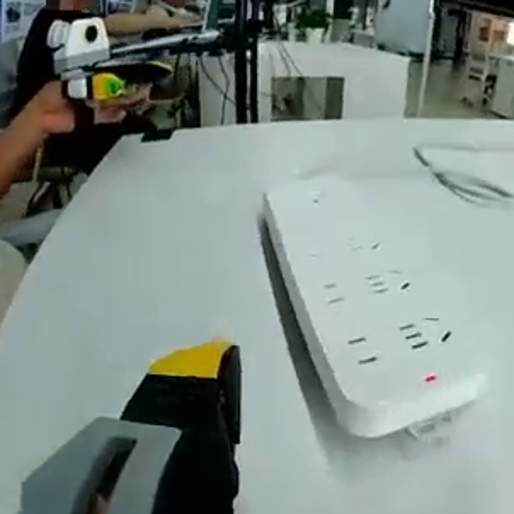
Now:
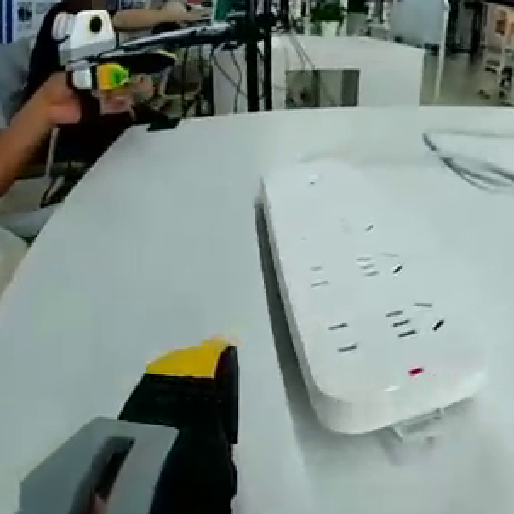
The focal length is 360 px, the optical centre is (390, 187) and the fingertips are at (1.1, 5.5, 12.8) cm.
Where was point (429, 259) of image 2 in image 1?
[427, 273]
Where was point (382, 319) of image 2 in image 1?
[396, 332]
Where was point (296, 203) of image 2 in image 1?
[302, 220]
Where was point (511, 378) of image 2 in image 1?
[508, 384]
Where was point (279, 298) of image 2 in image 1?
[292, 309]
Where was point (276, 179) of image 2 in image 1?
[278, 195]
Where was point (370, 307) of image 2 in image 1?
[384, 321]
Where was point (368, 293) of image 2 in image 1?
[381, 308]
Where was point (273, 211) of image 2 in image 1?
[280, 227]
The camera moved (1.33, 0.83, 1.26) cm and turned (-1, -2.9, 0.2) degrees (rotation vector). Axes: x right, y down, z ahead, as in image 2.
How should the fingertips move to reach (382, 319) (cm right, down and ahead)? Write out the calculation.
Match in image 1: (396, 332)
Lens distortion: small
Corrected for the turn = (396, 332) rotated by (1, 2.9, -0.2) degrees = (415, 325)
Disparity in x = 415 - 382 = 33 px
Pixels from centre = 415 - 390 = 25 px
Depth = (focal length · move right - pixels from centre · move ahead) / disparity = (360 · 1.33 - 25 · 1.26) / 33 = (478.8 - 31.5) / 33 = 447.3 / 33 = 13.6 cm
Right of the camera ≈ -0.3 cm
Down from the camera ≈ 5.2 cm
Offset = (right, down, depth) - fingertips = (-0.3, 5.2, 13.6) - (1.1, 5.5, 12.8) = (-1.4, -0.3, 0.8) cm
Between the fingers? maybe
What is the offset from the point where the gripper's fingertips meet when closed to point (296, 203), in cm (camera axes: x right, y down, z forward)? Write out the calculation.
Match in image 1: (302, 220)
Lens distortion: small
Corrected for the turn = (302, 220) rotated by (1, 2.9, -0.2) degrees = (321, 214)
Disparity in x = 321 - 296 = 25 px
Pixels from centre = 321 - 390 = -69 px
Depth = (focal length · move right - pixels from centre · move ahead) / disparity = (360 · 1.33 - (-69) · 1.26) / 25 = (478.8 - (-86.94)) / 25 = 565.74 / 25 = 22.6 cm
Right of the camera = (x - centre x) · depth / focal length = (296 - 390) · 22.6 / 360 = -5.9 cm
Down from the camera = (y - centre y) · depth / focal length = (203 - 187) · 22.6 / 360 = 1.0 cm
Offset = (right, down, depth) - fingertips = (-5.9, 1.0, 22.6) - (1.1, 5.5, 12.8) = (-7.0, -4.5, 9.8) cm
Between the fingers? no
